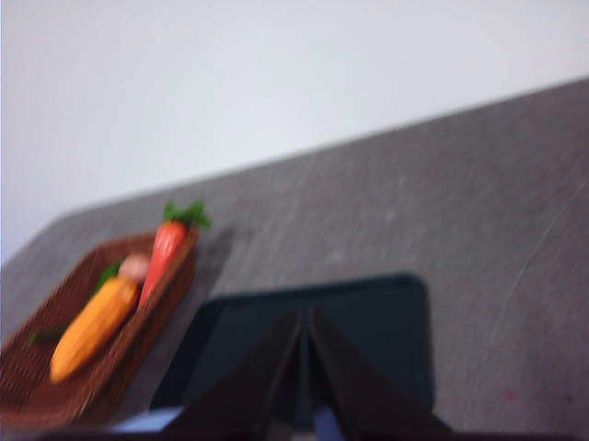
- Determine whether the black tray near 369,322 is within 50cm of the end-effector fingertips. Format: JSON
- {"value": true}
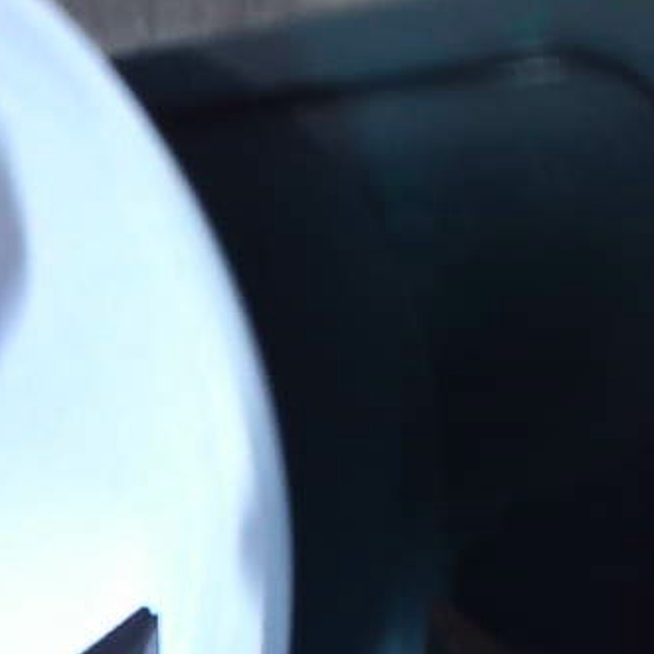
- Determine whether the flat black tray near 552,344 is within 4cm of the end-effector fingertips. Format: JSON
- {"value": false}
